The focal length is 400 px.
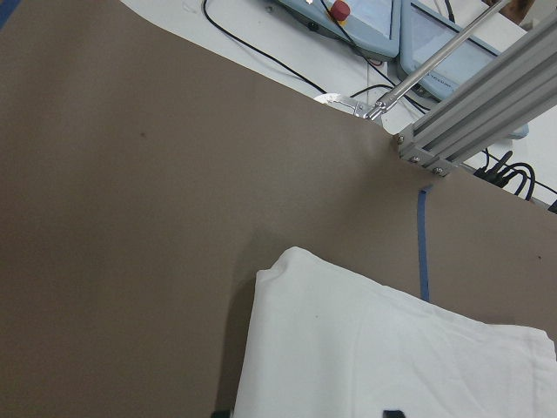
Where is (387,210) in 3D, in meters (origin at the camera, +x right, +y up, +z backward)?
(0.106, 0.001, -0.395)

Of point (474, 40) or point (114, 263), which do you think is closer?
point (114, 263)

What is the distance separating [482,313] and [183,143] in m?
0.325

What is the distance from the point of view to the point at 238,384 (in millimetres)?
266

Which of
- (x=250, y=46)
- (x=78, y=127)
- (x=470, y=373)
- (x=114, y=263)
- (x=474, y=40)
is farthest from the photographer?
(x=474, y=40)

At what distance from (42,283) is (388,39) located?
629mm

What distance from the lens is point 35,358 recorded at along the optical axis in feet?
0.732

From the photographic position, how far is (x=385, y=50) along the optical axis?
2.156 feet

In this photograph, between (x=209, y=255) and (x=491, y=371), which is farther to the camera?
(x=491, y=371)

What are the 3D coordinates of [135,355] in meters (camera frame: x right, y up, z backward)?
(-0.087, -0.088, -0.246)

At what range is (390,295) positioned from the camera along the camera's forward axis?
0.352 metres

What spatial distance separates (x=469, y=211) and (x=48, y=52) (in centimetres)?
43.1

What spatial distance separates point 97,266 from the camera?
0.845 ft

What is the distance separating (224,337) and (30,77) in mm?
229

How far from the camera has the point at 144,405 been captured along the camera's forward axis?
23.7 centimetres

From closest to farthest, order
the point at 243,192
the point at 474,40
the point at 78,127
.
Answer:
the point at 78,127 → the point at 243,192 → the point at 474,40

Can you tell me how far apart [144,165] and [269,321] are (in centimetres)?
14.7

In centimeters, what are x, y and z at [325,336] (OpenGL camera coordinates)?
(3.6, -9.5, -30.8)

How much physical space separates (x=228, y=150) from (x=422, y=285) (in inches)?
8.48

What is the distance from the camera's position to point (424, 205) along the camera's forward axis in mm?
421

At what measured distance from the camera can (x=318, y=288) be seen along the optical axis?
1.059ft

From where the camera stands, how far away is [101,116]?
30.1 centimetres

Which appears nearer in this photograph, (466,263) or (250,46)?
(466,263)
